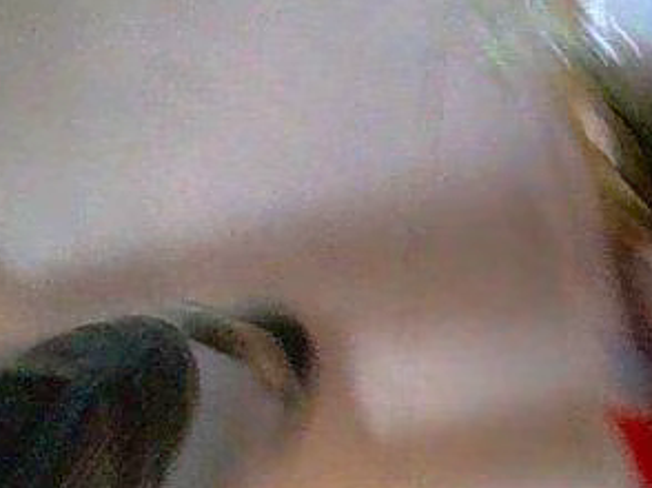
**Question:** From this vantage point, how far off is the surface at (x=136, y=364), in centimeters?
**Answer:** Seen from the camera, the surface at (x=136, y=364) lies at a depth of 8.6cm.

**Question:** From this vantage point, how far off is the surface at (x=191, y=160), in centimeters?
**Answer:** Seen from the camera, the surface at (x=191, y=160) lies at a depth of 61.9cm.

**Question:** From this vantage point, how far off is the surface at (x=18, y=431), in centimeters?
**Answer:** Seen from the camera, the surface at (x=18, y=431) lies at a depth of 7.2cm.

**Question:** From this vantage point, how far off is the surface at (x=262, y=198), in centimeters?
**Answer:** Seen from the camera, the surface at (x=262, y=198) lies at a depth of 61.7cm.

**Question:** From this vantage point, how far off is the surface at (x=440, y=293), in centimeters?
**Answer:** Seen from the camera, the surface at (x=440, y=293) lies at a depth of 61.2cm.

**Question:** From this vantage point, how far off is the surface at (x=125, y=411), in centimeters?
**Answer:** Seen from the camera, the surface at (x=125, y=411) lies at a depth of 8.4cm.

